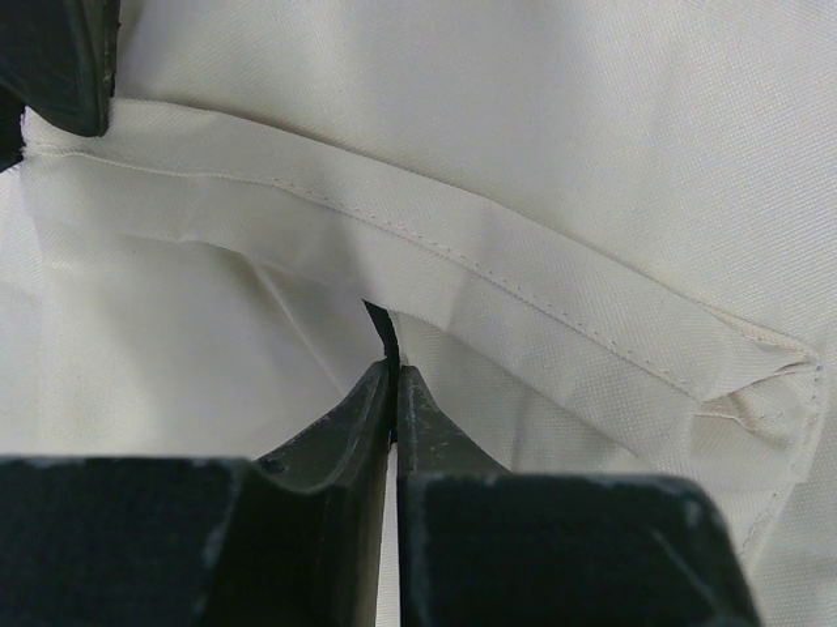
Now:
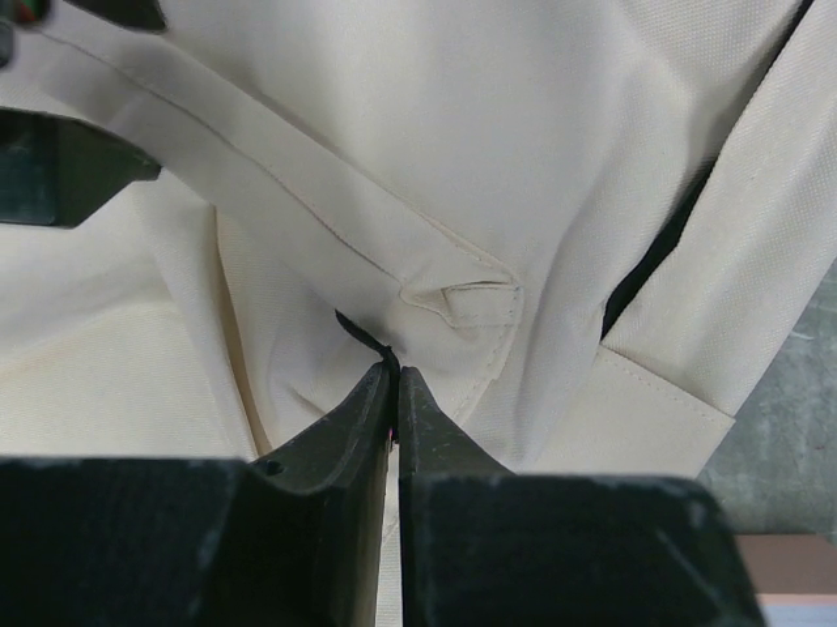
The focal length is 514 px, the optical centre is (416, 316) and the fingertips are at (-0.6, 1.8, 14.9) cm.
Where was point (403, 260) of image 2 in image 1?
[694, 367]
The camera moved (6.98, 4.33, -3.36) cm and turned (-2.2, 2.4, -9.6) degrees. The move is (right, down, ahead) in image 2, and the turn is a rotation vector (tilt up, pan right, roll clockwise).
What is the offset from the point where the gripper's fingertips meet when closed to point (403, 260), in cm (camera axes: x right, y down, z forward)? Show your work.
Match in image 1: (694, 367)
Lens distortion: small
Without the rotation = (694, 367) rotated by (2.2, -2.4, 9.6) degrees = (655, 389)
Disparity in x = 655 - 403 = 252 px
Pixels from centre = 655 - 416 = 239 px
Depth = (focal length × move right - pixels from centre × move ahead) / disparity = (514 × 6.98 - 239 × (-3.36)) / 252 = (3587.72 - (-803.04)) / 252 = 4390.76 / 252 = 17.4 cm
Right of the camera = (x - centre x) × depth / focal length = (403 - 416) × 17.4 / 514 = -0.4 cm
Down from the camera = (y - centre y) × depth / focal length = (260 - 316) × 17.4 / 514 = -1.9 cm
From the fingertips = (right, down, depth) - fingertips = (-0.4, -1.9, 17.4) - (-0.6, 1.8, 14.9) = (0.2, -3.7, 2.5) cm
If I closed now, would that point be between the fingertips? no
